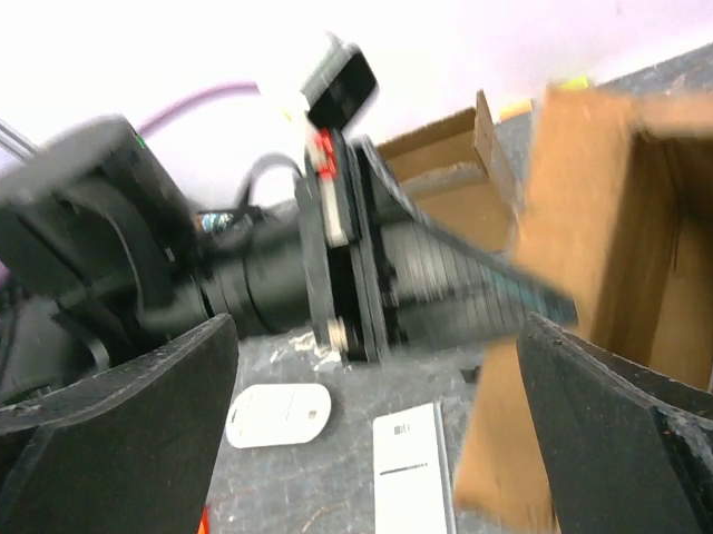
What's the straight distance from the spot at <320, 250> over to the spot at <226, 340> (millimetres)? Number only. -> 70
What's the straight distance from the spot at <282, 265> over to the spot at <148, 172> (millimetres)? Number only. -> 66
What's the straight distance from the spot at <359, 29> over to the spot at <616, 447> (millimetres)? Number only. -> 684
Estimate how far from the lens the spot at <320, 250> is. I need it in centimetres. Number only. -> 20.0
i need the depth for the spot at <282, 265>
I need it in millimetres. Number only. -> 217
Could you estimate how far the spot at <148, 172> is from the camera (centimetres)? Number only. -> 19.9
